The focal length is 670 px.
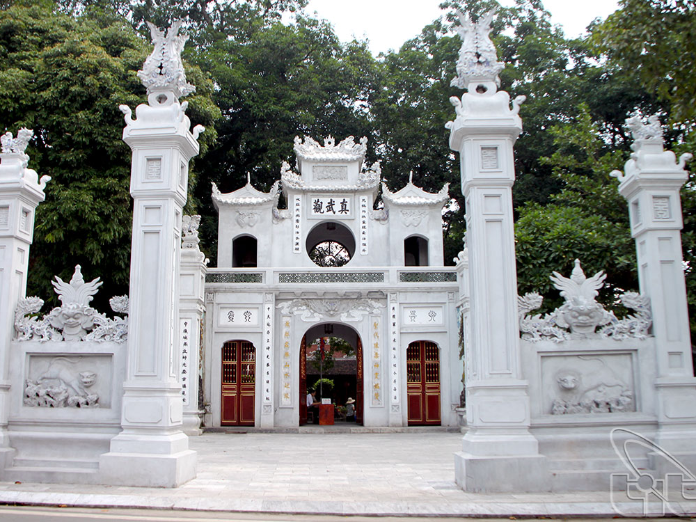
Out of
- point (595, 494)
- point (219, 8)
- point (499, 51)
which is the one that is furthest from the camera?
point (219, 8)

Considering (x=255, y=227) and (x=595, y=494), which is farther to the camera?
(x=255, y=227)

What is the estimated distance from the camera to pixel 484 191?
6675 mm

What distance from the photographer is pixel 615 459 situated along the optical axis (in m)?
6.26

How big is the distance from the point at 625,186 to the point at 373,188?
9.72 meters

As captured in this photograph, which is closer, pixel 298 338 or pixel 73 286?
pixel 73 286

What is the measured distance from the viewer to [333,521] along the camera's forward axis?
4.97 metres

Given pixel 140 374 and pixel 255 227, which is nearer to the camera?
pixel 140 374

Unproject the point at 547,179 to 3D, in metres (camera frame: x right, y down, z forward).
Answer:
(5.98, -2.43, 20.30)

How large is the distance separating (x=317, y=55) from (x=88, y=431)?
18108 millimetres

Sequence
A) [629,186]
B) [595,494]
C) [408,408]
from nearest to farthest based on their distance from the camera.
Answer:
[595,494] < [629,186] < [408,408]

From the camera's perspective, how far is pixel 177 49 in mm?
7338

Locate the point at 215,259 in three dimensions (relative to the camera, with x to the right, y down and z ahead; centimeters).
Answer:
(-381, -5, 1906)

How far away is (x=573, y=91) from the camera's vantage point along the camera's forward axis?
19.8 m

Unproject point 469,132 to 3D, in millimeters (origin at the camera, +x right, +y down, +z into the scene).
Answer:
(1222, -1295, 6792)

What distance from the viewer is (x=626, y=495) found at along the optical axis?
5.82m

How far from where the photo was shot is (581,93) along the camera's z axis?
19794mm

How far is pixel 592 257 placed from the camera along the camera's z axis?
1222 centimetres

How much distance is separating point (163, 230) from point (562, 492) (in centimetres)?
449

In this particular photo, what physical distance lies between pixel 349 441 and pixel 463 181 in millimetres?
6951

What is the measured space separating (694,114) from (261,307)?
10.4 meters

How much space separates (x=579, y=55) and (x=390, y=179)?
7094mm

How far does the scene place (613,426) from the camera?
639cm
